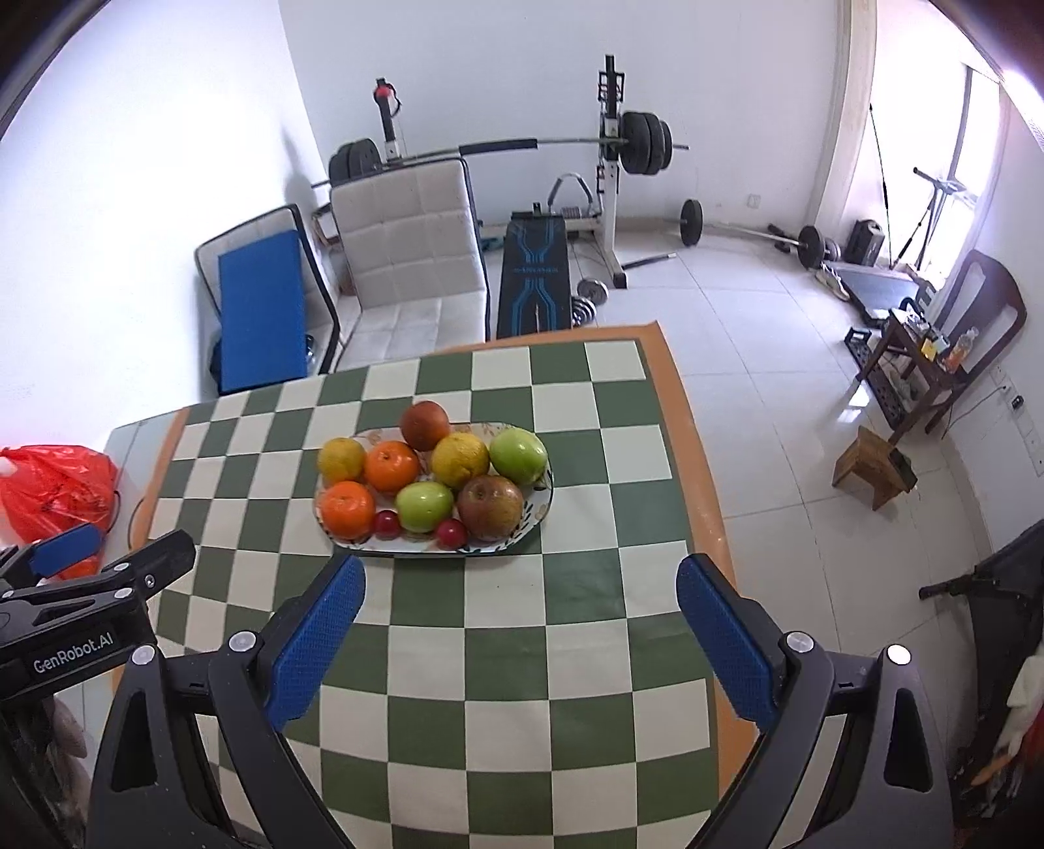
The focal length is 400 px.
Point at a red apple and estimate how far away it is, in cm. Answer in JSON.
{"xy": [385, 523], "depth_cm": 39.4}
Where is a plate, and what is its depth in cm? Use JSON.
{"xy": [538, 496], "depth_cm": 41.0}
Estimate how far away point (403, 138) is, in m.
1.412
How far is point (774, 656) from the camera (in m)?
0.063
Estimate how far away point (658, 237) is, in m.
2.017
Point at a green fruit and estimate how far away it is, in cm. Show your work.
Pixel: (516, 452)
Endpoints: (493, 439), (544, 471)
Span in the image = √((544 - 493)² + (471 - 439)²) = 60 px
Actual span ≈ 5.9 cm
Depth = focal length × actual span / span in the image = 400 × 5.9 / 60 = 39.3 cm
